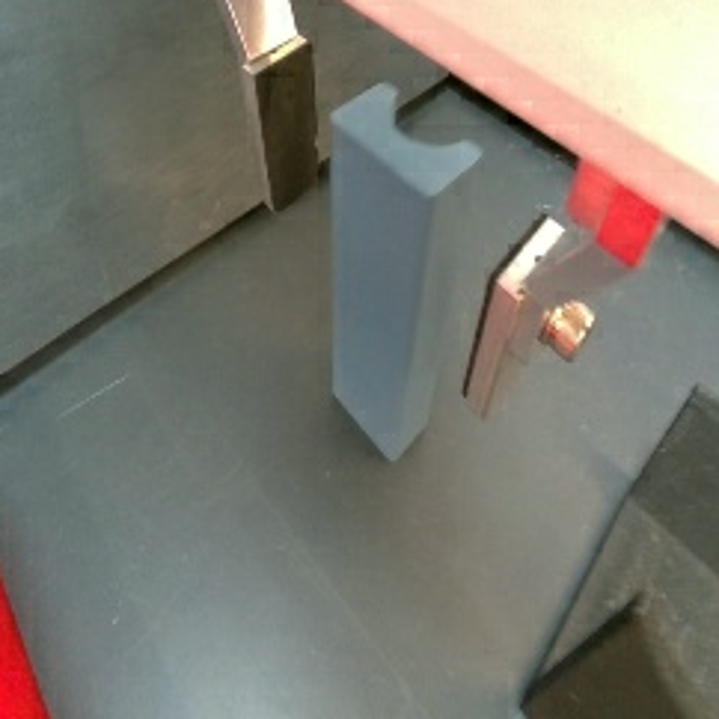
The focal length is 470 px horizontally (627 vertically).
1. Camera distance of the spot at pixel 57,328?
That's 0.205 m.
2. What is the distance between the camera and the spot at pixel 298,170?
Its depth is about 0.137 m.
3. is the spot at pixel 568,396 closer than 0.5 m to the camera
yes
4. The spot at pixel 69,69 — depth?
Somewhere near 0.205 m.
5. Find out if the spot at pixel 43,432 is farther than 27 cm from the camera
no
